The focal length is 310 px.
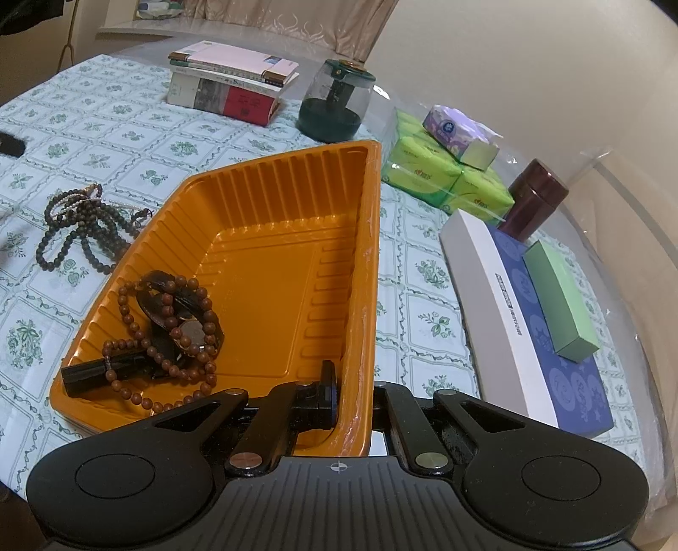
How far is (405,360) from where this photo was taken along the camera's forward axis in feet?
1.03

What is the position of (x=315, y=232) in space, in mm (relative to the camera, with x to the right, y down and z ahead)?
(-20, -55, 285)

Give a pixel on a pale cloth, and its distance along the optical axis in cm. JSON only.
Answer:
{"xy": [106, 123], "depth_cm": 36.6}

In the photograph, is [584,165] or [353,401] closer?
[353,401]

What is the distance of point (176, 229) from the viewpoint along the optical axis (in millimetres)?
264

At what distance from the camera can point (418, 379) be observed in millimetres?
306

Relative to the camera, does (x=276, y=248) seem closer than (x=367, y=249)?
No

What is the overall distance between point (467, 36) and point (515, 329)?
128.7cm

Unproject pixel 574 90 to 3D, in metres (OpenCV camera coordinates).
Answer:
(1.105, -0.952, 0.934)

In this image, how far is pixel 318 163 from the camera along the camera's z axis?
0.27 metres

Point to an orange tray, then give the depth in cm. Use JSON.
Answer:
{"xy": [271, 254], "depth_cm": 27.8}

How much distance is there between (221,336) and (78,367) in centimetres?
10.1

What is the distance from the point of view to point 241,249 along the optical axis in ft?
0.95

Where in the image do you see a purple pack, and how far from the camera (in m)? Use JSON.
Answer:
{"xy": [460, 134], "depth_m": 0.500}

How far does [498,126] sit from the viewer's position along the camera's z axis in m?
1.18

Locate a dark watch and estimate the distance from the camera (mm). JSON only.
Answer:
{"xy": [193, 329], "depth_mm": 186}

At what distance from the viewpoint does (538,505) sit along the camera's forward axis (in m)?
0.04

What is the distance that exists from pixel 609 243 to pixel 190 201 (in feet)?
4.98

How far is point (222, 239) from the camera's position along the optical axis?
0.31m

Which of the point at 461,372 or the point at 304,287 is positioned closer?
the point at 304,287

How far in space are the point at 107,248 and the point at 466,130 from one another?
0.58 m

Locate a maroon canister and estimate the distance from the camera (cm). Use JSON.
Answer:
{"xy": [534, 204], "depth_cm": 55.1}

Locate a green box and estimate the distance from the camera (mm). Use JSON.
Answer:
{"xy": [562, 301], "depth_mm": 362}
